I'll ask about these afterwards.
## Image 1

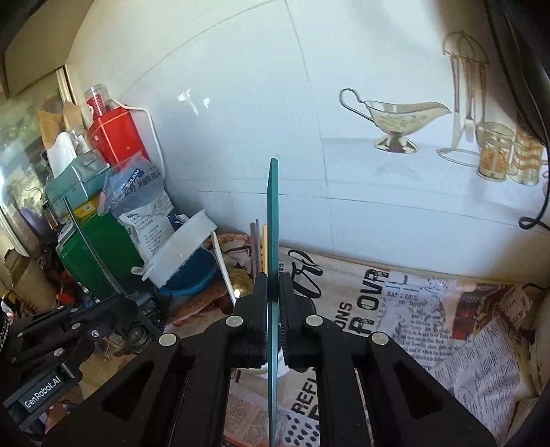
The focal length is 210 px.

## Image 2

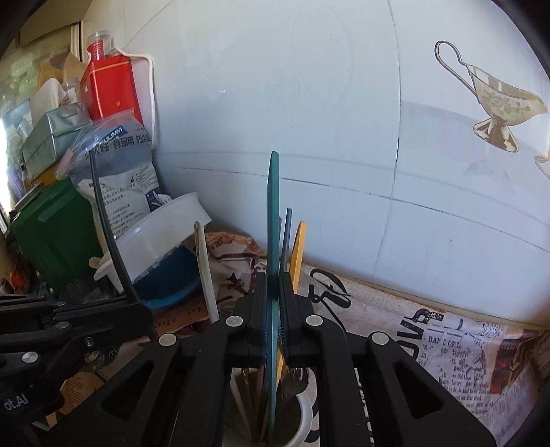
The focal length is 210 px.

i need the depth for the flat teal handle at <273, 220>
5.1 inches
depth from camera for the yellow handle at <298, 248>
5.2 inches
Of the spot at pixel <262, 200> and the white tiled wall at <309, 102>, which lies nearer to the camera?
the white tiled wall at <309, 102>
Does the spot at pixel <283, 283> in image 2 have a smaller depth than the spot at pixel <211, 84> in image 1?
yes
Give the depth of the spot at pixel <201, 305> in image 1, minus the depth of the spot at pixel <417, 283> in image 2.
6.9 inches
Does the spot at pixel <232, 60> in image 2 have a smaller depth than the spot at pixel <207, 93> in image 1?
yes
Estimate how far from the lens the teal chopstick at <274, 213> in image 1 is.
5.1 inches
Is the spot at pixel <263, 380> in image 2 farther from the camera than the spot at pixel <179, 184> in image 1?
no
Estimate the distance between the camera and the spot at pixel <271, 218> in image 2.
5.1 inches
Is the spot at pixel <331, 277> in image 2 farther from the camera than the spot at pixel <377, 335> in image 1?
yes
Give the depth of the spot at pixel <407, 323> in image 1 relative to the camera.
10.9 inches
